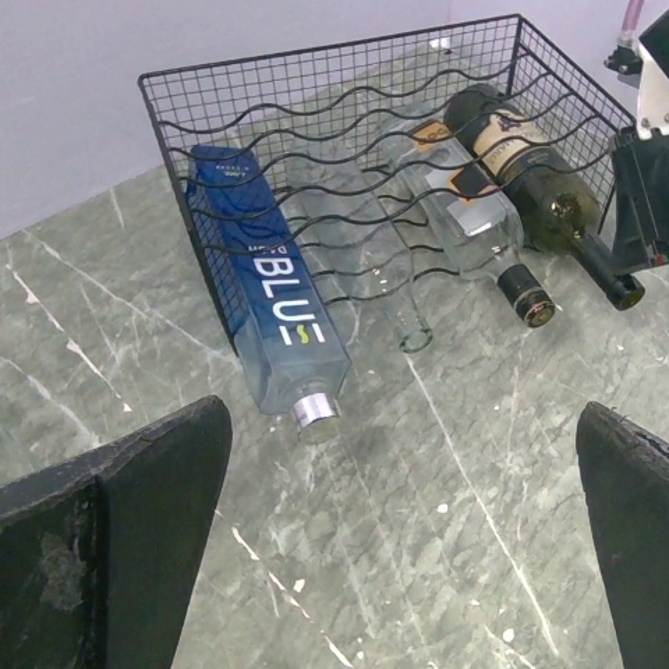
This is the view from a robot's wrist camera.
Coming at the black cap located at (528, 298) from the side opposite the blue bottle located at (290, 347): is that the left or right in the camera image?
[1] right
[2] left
1
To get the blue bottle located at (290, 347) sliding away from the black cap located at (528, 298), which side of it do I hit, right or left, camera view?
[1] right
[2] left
1
